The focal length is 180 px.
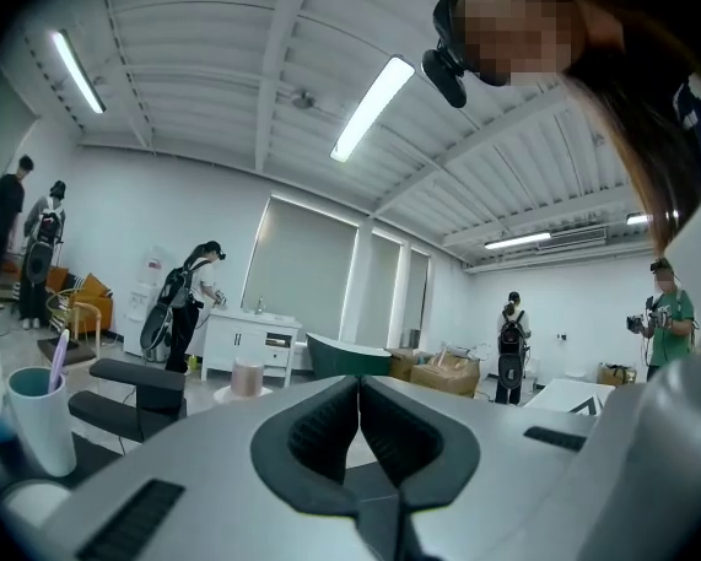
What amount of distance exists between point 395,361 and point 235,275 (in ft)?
9.725

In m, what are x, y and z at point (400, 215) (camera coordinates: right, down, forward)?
(1.075, -1.415, 3.802)

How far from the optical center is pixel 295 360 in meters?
2.946

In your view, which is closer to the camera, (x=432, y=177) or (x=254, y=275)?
(x=432, y=177)

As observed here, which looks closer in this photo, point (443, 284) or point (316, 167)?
point (316, 167)

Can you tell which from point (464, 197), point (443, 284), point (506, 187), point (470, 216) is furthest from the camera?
point (443, 284)

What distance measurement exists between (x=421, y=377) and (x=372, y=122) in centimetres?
315.6

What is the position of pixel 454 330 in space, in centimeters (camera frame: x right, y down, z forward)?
(295.4, 142.5, 469.0)

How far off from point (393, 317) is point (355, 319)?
97.6 cm

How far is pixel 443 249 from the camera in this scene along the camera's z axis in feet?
14.431

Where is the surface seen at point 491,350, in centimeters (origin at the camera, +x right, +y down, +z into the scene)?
(384.6, 190.6, 408.1)

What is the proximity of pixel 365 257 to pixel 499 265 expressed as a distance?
3703 millimetres

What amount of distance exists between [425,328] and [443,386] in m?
2.403

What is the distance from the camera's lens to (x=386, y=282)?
13.175 feet

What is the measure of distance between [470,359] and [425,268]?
2.623 meters

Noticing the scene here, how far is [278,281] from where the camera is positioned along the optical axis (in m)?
3.141

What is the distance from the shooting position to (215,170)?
265.8 cm

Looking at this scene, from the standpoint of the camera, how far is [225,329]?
2063 mm

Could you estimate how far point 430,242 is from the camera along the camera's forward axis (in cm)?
418.2

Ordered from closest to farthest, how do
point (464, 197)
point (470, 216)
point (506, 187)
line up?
point (506, 187) < point (464, 197) < point (470, 216)

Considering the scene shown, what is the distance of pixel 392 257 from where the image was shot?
413.3 cm

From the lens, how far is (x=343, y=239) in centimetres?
369.8

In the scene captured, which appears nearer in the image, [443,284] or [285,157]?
[285,157]
